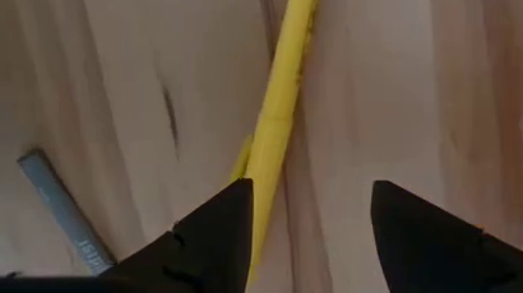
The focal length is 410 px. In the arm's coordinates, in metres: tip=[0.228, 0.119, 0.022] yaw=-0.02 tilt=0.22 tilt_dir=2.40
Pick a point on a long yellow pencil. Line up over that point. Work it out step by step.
Long yellow pencil: pixel (291, 77)
Going straight down, the gripper lands at: (329, 164)
Gap right in the picture ≈ -0.012 m
Gap up in the picture ≈ 0.031 m
Picture right, in the arm's axes = (cos(yaw), sin(yaw)) = (cos(-0.02), sin(-0.02)) = (1.000, -0.020)
Picture up, in the arm's axes = (-sin(yaw), cos(yaw)) = (0.020, 1.000)
Move = gap right · picture right + gap up · picture up = -0.012 · (1.000, -0.020) + 0.031 · (0.020, 1.000) = (-0.011, 0.031) m
Goal = tip + move = (0.228, 0.119) + (-0.011, 0.031) = (0.217, 0.150) m
Distance to move = √((-0.011)² + 0.031²) = 0.033 m
Lined up before the move (within 0.02 m)? 0.033 ≥ 0.02, so no
